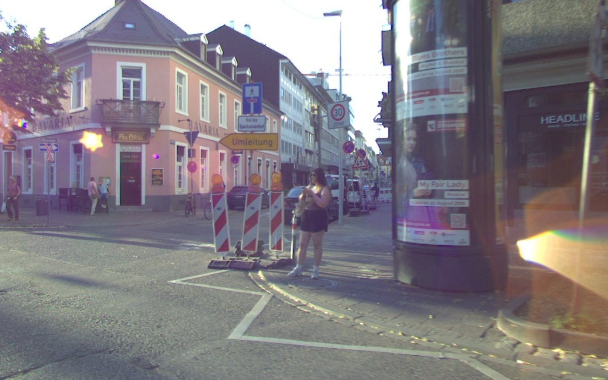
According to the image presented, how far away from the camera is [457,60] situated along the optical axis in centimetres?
620

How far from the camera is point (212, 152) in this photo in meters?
28.8

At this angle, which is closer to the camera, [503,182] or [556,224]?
[503,182]

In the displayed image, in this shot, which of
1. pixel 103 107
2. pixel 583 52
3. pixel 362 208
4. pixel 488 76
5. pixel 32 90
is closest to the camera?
pixel 488 76

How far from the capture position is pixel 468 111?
6148 millimetres

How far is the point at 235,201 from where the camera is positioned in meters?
26.1

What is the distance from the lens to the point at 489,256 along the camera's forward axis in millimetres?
6213

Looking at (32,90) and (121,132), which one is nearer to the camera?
(32,90)

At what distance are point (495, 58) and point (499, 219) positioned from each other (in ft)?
6.72

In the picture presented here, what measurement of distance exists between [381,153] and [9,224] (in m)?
24.0

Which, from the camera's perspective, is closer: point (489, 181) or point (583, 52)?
point (489, 181)

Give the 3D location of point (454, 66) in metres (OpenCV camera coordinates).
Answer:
(1.94, -1.58, 6.20)

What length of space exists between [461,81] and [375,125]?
19.1 feet

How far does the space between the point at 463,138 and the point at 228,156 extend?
26450 millimetres

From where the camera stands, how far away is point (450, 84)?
620 cm

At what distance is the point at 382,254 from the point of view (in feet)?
31.3

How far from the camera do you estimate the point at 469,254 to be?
6194mm

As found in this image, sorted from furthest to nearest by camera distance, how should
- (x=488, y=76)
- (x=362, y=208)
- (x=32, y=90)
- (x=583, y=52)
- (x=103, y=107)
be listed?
(x=362, y=208)
(x=103, y=107)
(x=32, y=90)
(x=583, y=52)
(x=488, y=76)

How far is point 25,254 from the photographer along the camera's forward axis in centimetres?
938

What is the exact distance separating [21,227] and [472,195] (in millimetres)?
16310

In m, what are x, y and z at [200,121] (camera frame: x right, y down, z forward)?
(-6.23, -4.00, 26.78)

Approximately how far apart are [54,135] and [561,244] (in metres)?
23.6

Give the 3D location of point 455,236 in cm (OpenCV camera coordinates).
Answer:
(192, 57, 619)
